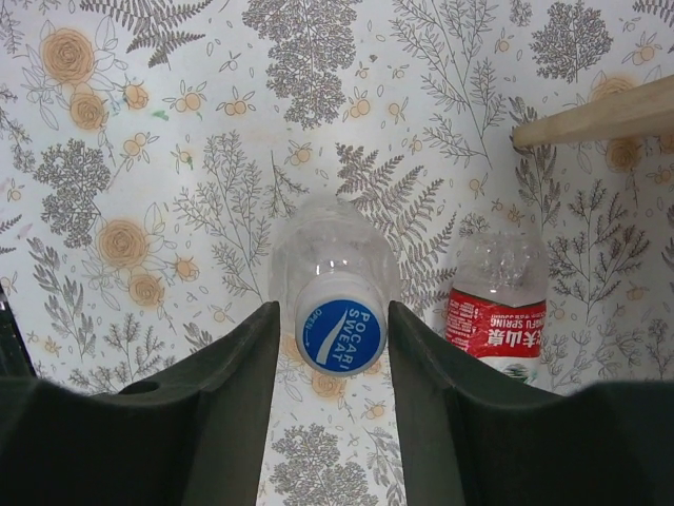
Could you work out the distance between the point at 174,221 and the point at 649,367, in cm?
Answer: 42.9
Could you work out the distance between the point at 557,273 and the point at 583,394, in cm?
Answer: 35.2
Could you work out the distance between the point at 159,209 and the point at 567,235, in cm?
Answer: 33.6
